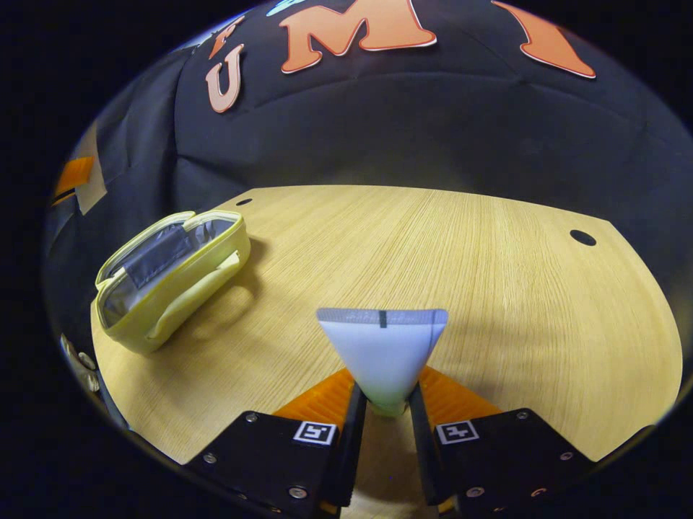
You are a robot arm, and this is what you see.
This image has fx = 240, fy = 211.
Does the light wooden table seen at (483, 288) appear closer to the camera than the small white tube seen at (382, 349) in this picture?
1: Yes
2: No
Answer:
2
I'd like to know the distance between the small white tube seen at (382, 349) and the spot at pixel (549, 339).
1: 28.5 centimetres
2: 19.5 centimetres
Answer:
2
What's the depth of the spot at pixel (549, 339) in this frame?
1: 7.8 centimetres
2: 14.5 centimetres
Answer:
2
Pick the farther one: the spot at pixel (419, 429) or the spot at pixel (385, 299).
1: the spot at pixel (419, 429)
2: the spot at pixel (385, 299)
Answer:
2
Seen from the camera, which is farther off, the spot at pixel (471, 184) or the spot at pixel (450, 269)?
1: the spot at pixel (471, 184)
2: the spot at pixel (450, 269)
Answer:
1
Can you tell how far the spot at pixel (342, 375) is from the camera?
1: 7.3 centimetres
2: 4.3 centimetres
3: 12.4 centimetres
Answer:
3
